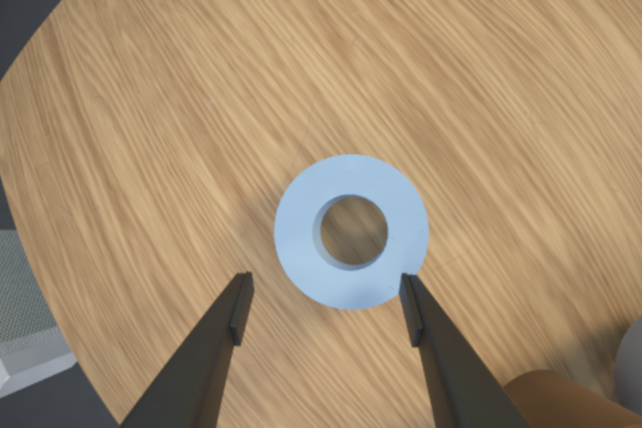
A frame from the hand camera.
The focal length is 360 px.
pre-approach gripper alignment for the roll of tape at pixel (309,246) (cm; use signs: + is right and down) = (-0.7, -0.5)
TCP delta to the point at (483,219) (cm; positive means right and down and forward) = (7.3, -1.1, 3.0)
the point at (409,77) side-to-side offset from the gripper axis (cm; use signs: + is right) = 4.1
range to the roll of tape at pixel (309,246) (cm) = 15.2
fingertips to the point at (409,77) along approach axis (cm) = 6.7
